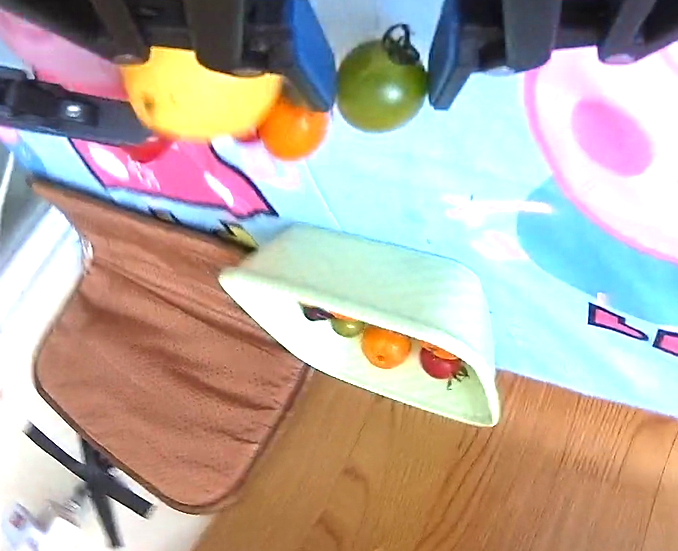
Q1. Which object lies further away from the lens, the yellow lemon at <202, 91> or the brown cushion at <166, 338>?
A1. the brown cushion

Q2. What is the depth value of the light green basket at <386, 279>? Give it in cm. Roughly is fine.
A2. 29 cm

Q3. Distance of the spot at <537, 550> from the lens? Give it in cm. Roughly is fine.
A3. 38 cm

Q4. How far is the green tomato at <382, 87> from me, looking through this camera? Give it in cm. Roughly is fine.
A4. 14 cm

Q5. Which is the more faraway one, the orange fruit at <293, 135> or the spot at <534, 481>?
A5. the spot at <534, 481>

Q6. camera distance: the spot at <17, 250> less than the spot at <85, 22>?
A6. no

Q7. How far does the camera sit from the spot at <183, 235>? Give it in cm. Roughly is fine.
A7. 44 cm

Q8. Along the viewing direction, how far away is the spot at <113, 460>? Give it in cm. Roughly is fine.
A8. 53 cm

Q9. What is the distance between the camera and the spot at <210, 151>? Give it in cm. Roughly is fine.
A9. 32 cm

